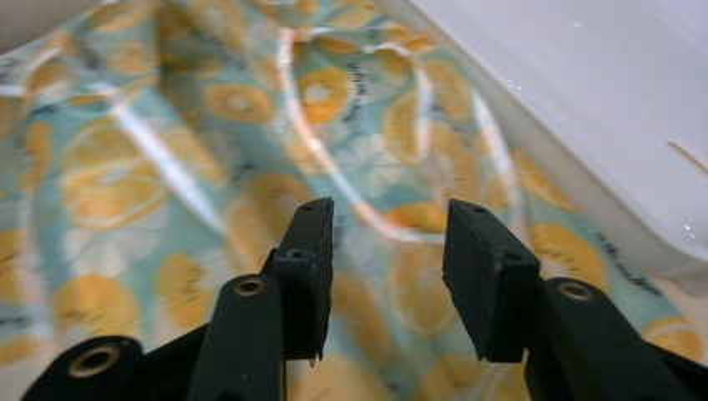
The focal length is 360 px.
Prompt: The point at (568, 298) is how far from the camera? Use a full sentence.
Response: The depth of the point at (568, 298) is 64 millimetres.

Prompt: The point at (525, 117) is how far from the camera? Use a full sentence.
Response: The depth of the point at (525, 117) is 184 millimetres.

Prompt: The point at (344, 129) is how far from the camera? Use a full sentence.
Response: The depth of the point at (344, 129) is 222 millimetres.

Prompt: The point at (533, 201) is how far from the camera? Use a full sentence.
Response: The depth of the point at (533, 201) is 177 millimetres.

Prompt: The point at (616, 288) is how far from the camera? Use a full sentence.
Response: The depth of the point at (616, 288) is 154 millimetres.

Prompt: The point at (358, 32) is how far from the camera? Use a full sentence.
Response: The depth of the point at (358, 32) is 239 millimetres.

